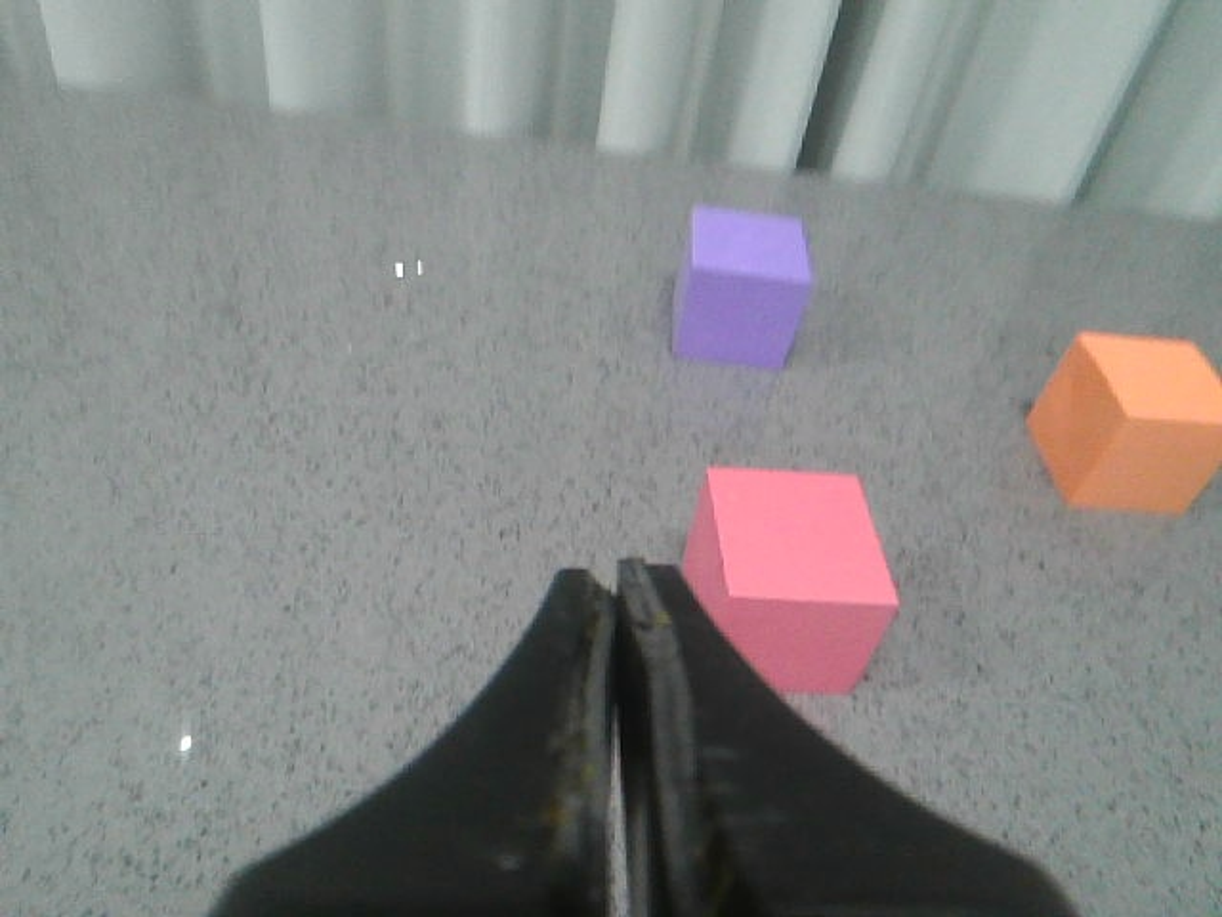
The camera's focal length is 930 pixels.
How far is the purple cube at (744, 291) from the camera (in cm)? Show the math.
Actual span ≈ 8.1 cm
Edge pixels: (736, 362), (753, 212)
Span in the image = sqrt((753 - 736)^2 + (362 - 212)^2) = 151 px
Depth = focal length * actual span / span in the image = 930 * 8.1 / 151 = 49.9 cm
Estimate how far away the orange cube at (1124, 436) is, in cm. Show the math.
Actual span ≈ 8.3 cm
Edge pixels: (1119, 509), (1131, 336)
Span in the image = sqrt((1131 - 1119)^2 + (509 - 336)^2) = 173 px
Depth = focal length * actual span / span in the image = 930 * 8.3 / 173 = 44.6 cm
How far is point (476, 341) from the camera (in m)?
0.489
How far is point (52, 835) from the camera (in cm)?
29.0
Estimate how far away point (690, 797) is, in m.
0.073
